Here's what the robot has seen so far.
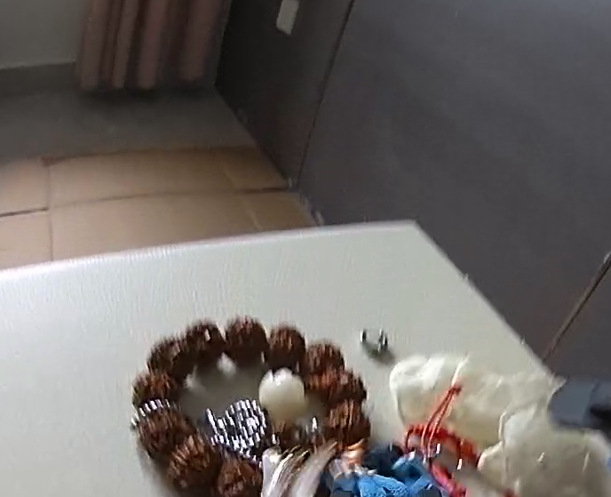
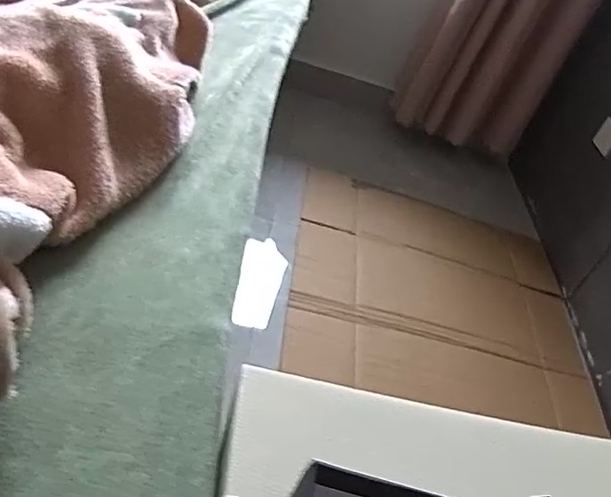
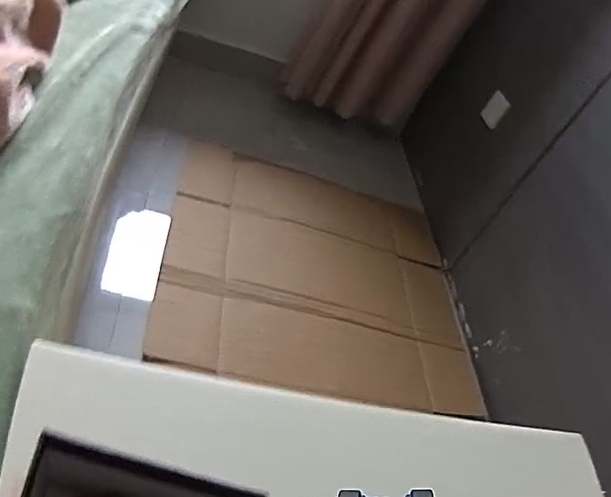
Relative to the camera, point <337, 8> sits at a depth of 141.3 cm.
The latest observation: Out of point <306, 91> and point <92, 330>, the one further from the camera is point <306, 91>.
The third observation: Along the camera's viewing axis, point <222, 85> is 160.8 cm out.
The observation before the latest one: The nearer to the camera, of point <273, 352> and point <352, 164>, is point <273, 352>.
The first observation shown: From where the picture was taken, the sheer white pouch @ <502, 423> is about 20.2 cm away.
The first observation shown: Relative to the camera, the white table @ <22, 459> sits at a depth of 16.7 cm.
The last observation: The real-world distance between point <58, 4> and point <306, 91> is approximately 114.2 cm.
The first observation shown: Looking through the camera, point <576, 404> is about 17.0 cm away.
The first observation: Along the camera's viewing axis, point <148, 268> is 26.4 cm out.
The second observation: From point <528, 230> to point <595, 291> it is 36.0 cm.
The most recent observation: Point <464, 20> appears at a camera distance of 149.0 cm.
